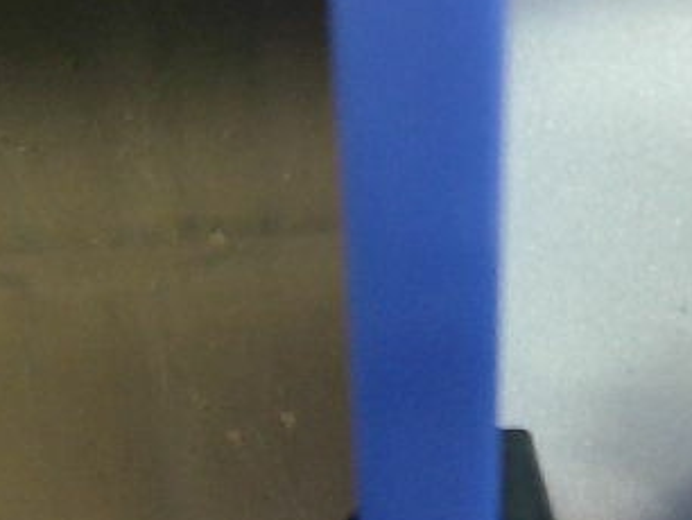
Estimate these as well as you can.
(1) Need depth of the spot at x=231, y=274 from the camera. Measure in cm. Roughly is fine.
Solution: 24 cm.
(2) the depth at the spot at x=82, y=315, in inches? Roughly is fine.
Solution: 10 in.
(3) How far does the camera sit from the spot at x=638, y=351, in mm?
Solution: 240 mm.
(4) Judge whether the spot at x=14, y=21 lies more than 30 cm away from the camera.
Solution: No.
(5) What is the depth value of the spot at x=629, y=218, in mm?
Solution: 225 mm.
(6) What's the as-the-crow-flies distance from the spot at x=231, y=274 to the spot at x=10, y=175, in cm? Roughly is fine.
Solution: 5 cm.
